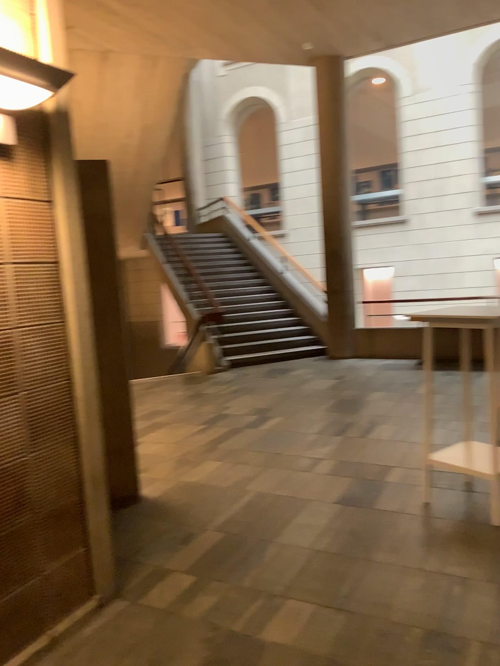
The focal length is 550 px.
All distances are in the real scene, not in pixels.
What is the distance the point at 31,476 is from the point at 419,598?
1.74 metres

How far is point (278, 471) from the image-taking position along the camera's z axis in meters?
4.10

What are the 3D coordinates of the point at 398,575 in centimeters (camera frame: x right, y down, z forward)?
(70, 116, 262)

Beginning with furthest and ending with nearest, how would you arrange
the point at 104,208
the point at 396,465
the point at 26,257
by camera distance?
the point at 396,465 > the point at 104,208 > the point at 26,257

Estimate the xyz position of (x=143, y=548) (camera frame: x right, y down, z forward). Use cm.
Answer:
(-59, 119, 303)

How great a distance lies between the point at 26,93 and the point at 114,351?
1.95 meters

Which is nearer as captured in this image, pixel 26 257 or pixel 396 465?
pixel 26 257

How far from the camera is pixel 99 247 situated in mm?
3455

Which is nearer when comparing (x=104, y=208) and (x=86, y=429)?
(x=86, y=429)

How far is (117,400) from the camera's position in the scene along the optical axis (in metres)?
3.68

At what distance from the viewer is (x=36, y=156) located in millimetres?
2258

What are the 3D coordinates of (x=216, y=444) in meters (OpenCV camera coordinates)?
(-0.30, 0.99, 4.82)

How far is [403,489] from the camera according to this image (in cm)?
362

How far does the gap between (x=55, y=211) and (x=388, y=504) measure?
8.30 ft

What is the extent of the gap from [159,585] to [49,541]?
64 centimetres

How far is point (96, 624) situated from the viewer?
2396 mm

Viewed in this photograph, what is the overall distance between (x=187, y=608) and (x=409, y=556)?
1.13m

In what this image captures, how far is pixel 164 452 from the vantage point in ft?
15.4

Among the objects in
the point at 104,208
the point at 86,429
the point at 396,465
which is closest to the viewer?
the point at 86,429

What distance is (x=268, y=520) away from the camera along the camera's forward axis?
330 centimetres

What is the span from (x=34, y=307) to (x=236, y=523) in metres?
1.80

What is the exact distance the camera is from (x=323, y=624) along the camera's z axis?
2.29 metres
